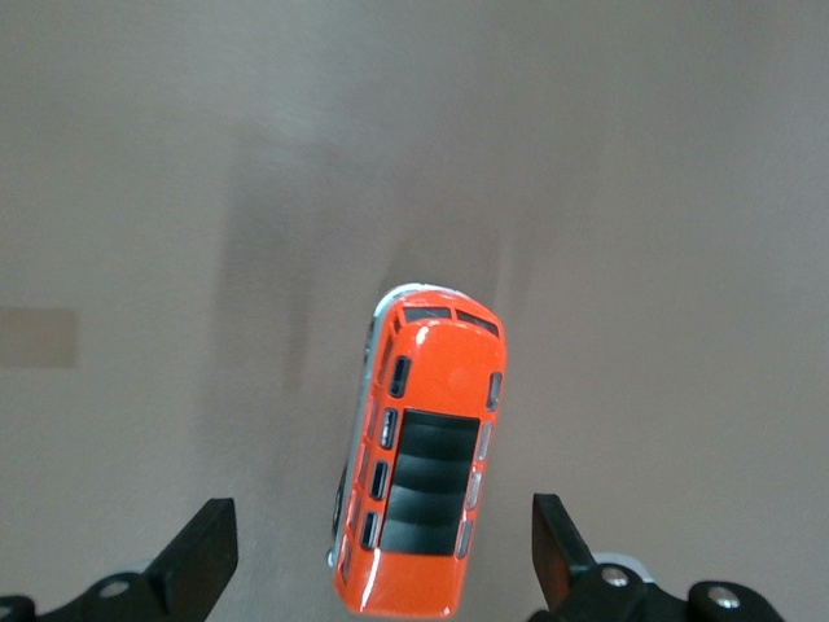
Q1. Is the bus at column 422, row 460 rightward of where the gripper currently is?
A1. Yes.

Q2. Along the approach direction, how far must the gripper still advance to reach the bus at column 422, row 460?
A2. 0.6 cm.

